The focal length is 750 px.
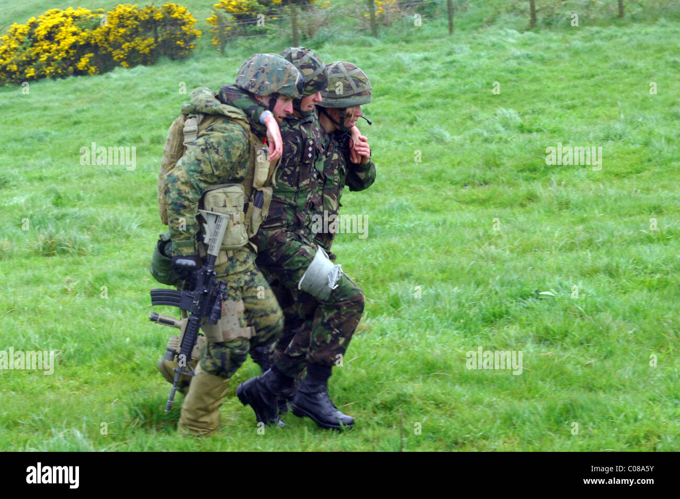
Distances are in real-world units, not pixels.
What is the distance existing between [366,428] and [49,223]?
6.83 metres

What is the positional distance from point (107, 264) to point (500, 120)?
25.5 ft

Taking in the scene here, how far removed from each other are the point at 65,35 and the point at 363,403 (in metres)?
25.2

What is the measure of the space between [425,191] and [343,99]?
19.6 feet

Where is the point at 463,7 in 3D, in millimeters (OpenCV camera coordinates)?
(3867, -7602, 23500)

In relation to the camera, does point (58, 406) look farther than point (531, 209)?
No

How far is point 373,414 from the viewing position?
4.98 metres

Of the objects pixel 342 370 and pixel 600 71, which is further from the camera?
pixel 600 71

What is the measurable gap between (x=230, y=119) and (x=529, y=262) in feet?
13.6

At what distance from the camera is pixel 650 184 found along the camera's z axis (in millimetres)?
9906

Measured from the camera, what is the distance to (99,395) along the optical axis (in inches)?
210

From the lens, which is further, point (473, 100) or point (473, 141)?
point (473, 100)

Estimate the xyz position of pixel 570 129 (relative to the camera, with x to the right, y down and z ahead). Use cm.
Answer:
(383, -199, 1243)

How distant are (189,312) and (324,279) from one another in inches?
33.8

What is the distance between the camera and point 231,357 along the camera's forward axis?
176 inches

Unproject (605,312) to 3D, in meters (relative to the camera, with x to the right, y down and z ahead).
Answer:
(2.16, 0.51, 6.09)

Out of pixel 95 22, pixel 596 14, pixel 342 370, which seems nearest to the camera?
pixel 342 370

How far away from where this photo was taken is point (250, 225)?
4516 mm

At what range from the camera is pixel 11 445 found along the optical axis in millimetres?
4406

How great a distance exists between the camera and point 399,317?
6.57 metres

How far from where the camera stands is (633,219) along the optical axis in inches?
337

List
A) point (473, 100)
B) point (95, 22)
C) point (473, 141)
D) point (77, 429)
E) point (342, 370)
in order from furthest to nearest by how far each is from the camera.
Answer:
point (95, 22) → point (473, 100) → point (473, 141) → point (342, 370) → point (77, 429)

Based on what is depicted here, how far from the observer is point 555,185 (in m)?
10.1
